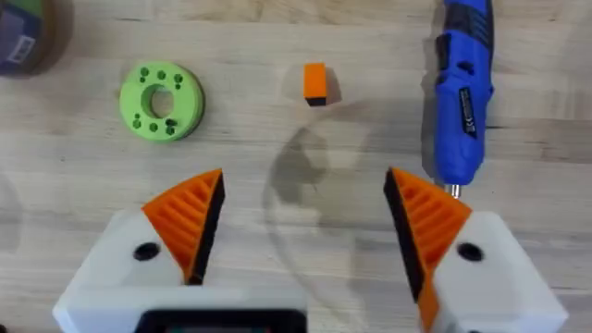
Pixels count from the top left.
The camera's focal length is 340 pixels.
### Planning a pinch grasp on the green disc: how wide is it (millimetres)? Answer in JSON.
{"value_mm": 92}

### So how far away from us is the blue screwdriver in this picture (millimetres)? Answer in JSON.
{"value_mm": 325}

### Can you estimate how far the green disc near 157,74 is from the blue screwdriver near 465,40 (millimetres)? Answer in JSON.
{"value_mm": 318}

